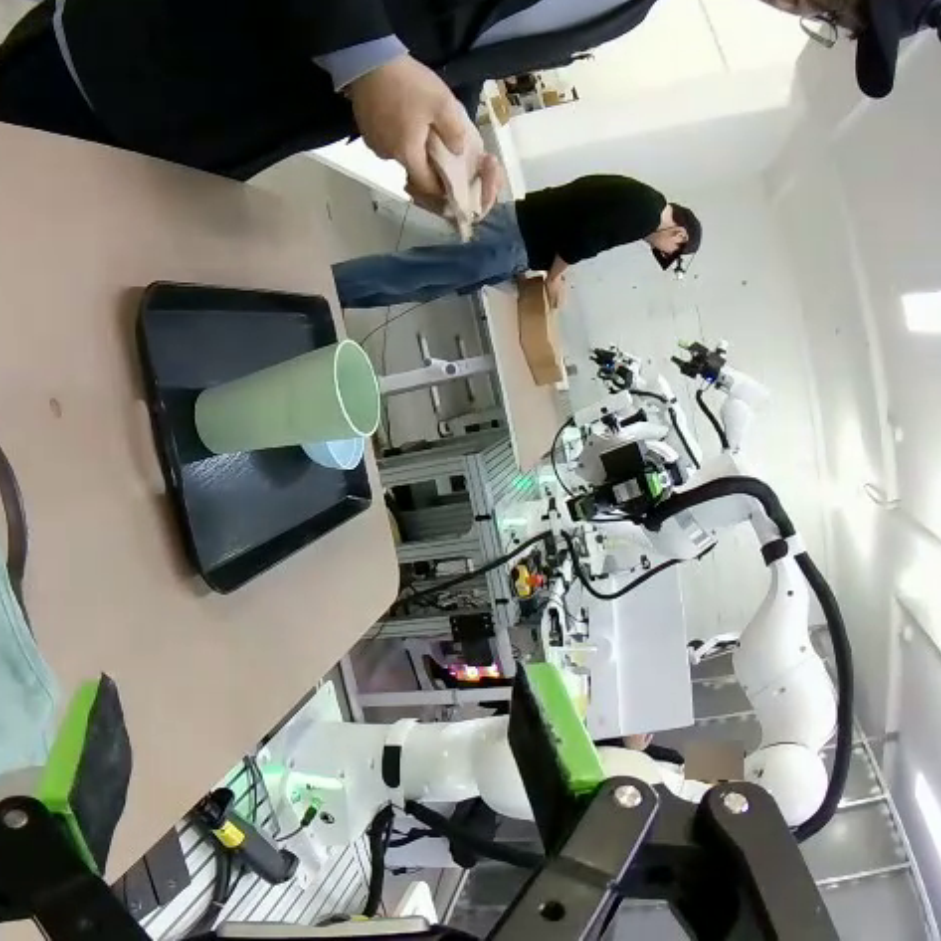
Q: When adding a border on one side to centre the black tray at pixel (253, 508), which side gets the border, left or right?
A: left
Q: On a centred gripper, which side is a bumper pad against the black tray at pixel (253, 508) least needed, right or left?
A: right
